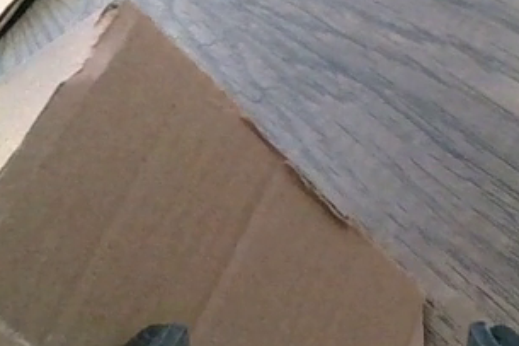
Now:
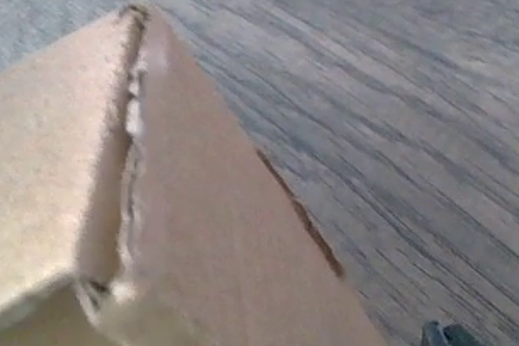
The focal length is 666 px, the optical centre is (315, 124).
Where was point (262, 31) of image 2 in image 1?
out of view
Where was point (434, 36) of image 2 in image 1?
out of view
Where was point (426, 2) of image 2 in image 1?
out of view
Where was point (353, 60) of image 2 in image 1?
out of view
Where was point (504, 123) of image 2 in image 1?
out of view
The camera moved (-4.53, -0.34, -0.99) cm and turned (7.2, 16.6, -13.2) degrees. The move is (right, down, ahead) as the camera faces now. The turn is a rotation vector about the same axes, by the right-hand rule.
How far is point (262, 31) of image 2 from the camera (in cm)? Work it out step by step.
Same point in image 1: out of view, so can't triangulate
Depth ≈ 24.4 cm
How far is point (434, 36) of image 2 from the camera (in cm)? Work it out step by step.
Same point in image 1: out of view, so can't triangulate
Depth ≈ 21.5 cm
